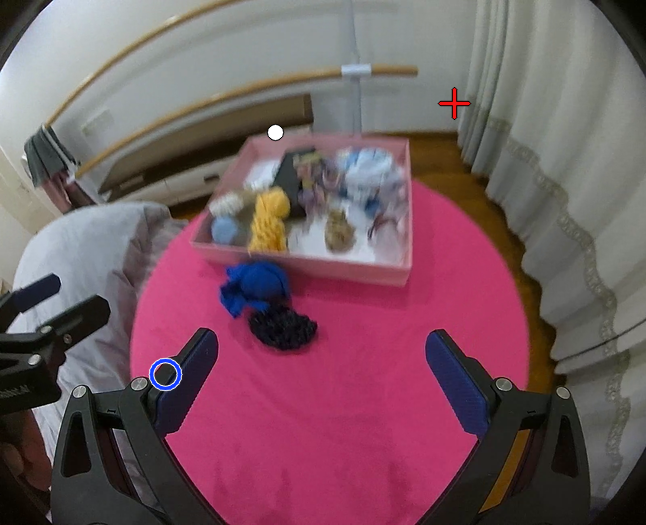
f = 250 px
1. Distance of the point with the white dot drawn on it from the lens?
41.7 inches
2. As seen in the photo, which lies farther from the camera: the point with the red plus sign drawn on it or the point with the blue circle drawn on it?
the point with the red plus sign drawn on it
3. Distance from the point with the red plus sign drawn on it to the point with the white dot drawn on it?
44.9 inches
